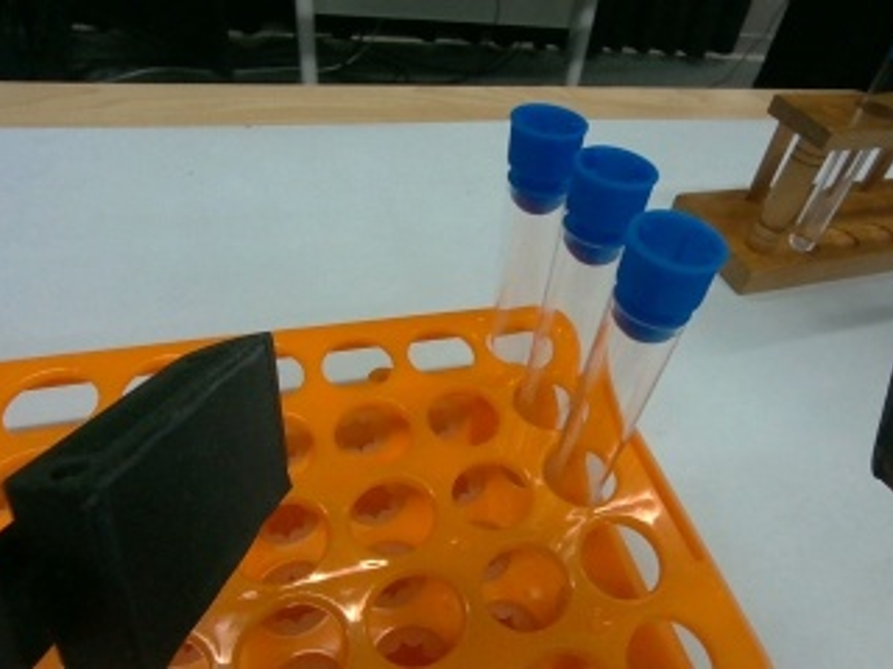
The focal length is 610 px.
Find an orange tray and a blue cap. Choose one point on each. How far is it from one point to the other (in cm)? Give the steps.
Orange tray: pixel (425, 564), depth ≈ 12.4 cm
Blue cap: pixel (548, 129), depth ≈ 12.5 cm
Gap in the image plane ≈ 9.3 cm
Depth gap = 12.5 − 12.4 = 0.1 cm
Straight-line distance = √(gap in the image plane² + depth gap²) = √(9.3² + 0.1²) = 9.3 cm
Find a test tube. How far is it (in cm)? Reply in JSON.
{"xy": [676, 252], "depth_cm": 9.9}
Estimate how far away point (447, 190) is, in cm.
31.7
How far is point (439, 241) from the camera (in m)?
0.28
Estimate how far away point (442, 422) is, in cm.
15.7
